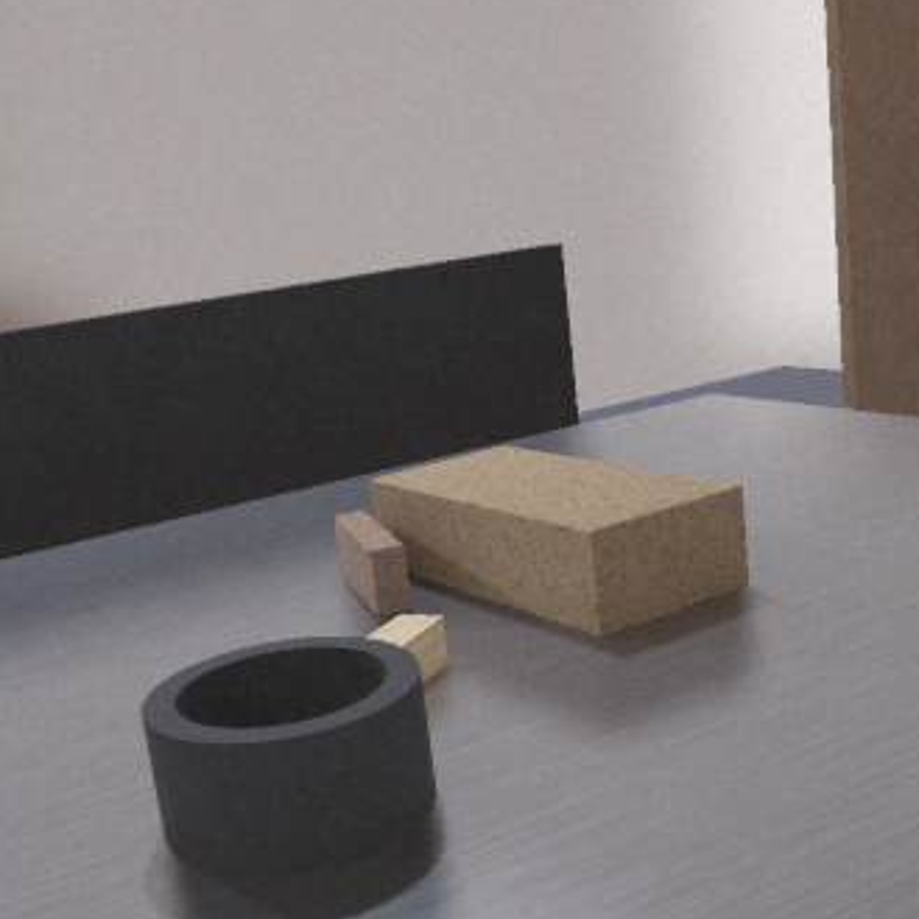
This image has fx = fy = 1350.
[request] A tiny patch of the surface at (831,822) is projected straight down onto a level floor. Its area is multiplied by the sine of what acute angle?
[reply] approx. 90°
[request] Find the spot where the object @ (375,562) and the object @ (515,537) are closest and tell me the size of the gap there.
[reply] approx. 0.7 cm
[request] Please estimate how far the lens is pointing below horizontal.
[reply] approx. 12°
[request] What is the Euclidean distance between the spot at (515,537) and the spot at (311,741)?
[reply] approx. 25.3 cm
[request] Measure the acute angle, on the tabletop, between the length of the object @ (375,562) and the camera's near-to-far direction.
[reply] approx. 16°
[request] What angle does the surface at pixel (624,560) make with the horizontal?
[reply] approx. 90°
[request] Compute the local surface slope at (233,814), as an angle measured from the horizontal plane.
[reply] approx. 90°
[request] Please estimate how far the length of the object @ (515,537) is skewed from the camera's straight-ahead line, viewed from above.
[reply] approx. 33°
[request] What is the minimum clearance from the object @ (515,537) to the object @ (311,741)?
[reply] approx. 14.1 cm
